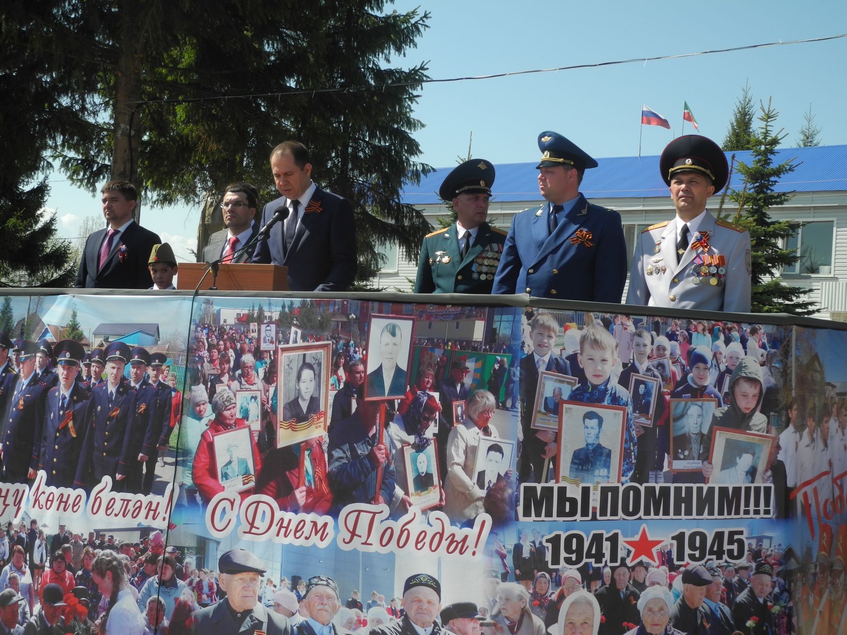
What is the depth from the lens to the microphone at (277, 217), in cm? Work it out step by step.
Edge pixels: (287, 207), (259, 239)
True span parallel to the image plane ≈ 19.3 cm
Apparent span = sqrt((287 - 259)^2 + (239 - 207)^2) = 43 px
Focal length ≈ 820 px
Distance = focal length * true span / apparent span = 820 * 19.3 / 43 = 368.0 cm
